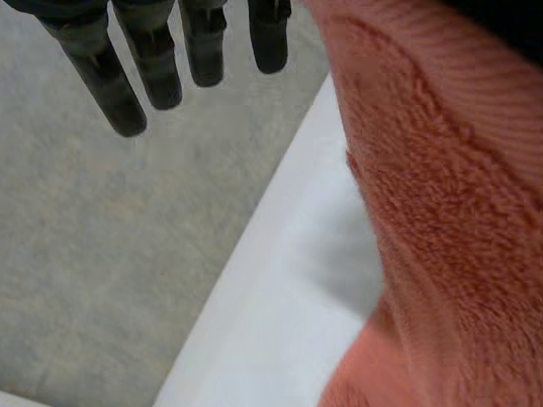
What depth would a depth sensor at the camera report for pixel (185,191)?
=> 510 millimetres
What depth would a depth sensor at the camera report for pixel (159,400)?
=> 493 millimetres
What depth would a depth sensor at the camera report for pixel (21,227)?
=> 467 millimetres
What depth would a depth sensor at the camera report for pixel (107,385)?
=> 502 millimetres
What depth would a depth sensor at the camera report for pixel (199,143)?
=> 510 millimetres
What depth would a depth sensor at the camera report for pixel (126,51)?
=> 478 millimetres
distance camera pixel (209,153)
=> 514 millimetres
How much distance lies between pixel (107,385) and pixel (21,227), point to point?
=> 224 millimetres
